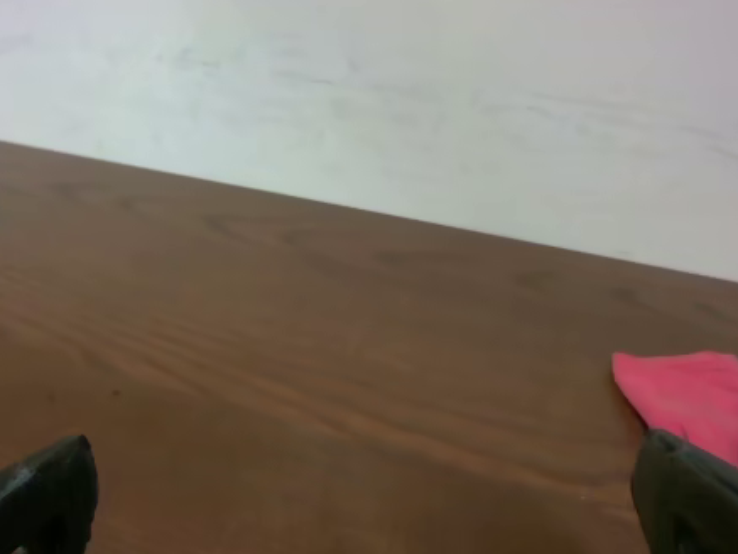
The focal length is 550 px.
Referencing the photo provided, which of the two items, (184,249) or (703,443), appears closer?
(703,443)

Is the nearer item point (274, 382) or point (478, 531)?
point (478, 531)

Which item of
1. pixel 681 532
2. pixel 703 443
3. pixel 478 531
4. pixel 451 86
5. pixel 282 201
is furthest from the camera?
pixel 282 201

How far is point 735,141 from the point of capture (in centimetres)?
49.5

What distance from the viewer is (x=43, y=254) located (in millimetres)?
489

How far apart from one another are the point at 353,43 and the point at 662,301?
0.389 m

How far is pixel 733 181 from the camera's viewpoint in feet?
1.672

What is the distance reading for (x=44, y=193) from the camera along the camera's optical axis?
0.603 metres

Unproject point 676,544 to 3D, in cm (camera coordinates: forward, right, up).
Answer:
(8.4, 4.7, -4.1)

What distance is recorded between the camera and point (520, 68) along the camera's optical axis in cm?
51.9

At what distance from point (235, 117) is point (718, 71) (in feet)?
1.579

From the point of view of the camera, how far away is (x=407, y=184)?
0.603 metres

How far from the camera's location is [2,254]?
18.99 inches

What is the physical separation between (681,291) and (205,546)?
18.89 inches

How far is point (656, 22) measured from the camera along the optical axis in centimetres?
47.3

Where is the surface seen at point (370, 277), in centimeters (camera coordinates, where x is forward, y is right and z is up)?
(50.3, 0.1, -0.1)

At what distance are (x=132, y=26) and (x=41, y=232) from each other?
0.264 m
